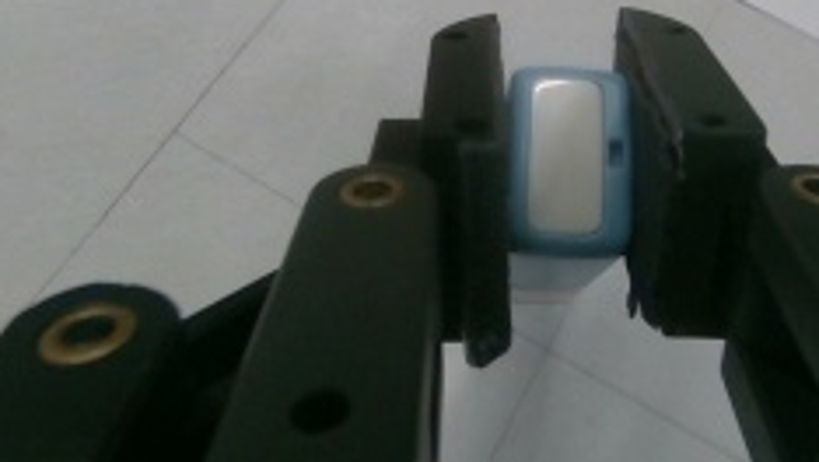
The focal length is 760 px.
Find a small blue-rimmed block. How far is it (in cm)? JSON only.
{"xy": [568, 103], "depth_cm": 10.3}
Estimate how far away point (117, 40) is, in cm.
16.9
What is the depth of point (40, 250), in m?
0.15
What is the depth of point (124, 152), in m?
0.16
